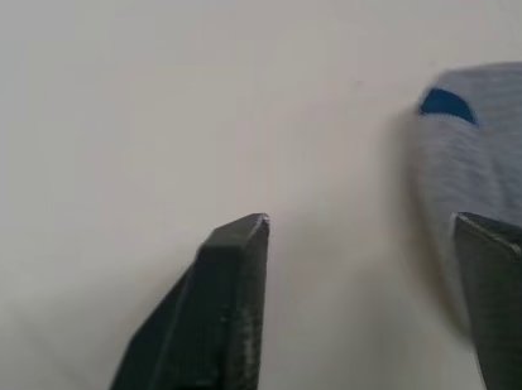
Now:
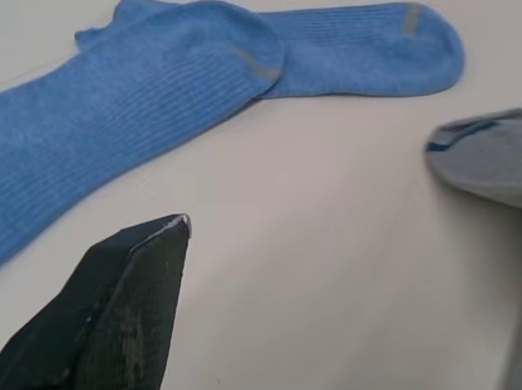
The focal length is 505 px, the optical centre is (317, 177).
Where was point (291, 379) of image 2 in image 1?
[300, 28]
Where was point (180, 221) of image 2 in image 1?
on the gripper
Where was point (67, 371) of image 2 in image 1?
on the gripper
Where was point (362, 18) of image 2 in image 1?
out of view
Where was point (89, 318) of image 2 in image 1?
on the gripper
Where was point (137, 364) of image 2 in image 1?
on the gripper
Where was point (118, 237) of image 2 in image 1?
on the gripper
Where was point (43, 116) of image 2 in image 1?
out of view
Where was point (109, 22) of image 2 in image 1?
out of view
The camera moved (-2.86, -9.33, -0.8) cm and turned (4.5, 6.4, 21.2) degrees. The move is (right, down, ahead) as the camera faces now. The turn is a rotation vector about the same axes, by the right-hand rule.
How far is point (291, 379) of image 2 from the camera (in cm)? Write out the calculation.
Match in image 1: (300, 28)
Lens distortion: small
With the camera's turn undone = (300, 28) rotated by (-4.5, -6.4, -21.2) degrees = (200, 94)
Disparity in y = 94 - 379 = -285 px
Pixels from centre = 94 - 177 = -83 px
Depth = (focal length × move down - pixels from centre × move ahead) / disparity = (505 × (-9.33) - (-83) × (-0.8)) / (-285) = (-4711.65 - 66.4) / (-285) = -4778.05 / (-285) = 16.8 cm
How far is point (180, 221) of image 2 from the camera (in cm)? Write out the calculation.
Match in image 1: it moves with the camera, so can't triangulate
Depth ≈ 9.6 cm
